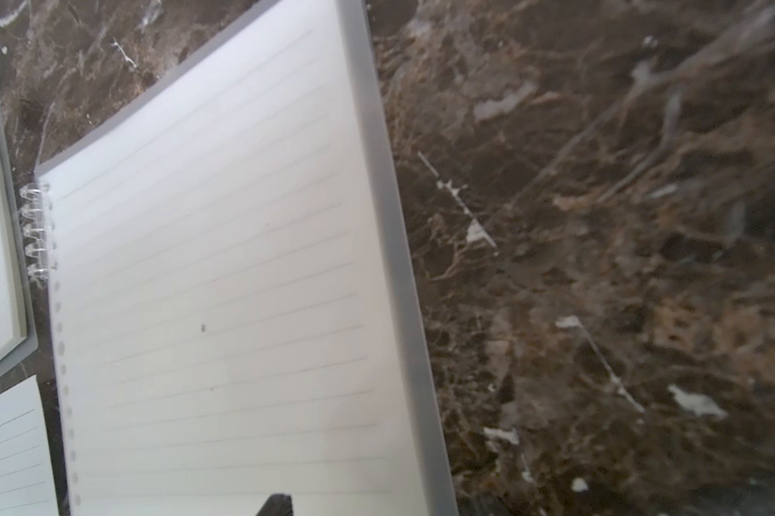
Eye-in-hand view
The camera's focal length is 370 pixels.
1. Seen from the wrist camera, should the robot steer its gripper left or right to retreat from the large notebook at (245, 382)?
right
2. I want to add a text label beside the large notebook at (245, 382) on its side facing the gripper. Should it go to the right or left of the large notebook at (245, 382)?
right
